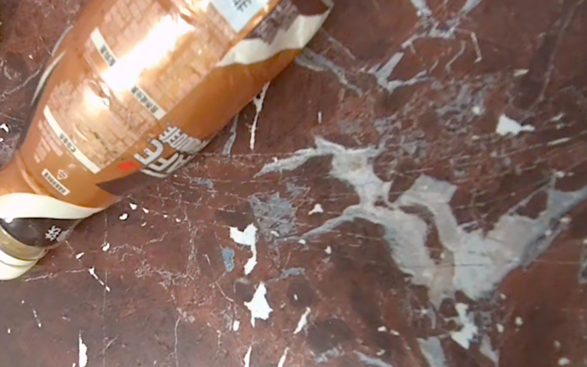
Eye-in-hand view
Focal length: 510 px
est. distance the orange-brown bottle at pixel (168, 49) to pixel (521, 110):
10.6 cm.
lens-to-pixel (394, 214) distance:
17.9 cm.
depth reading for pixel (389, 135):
18.3 cm.
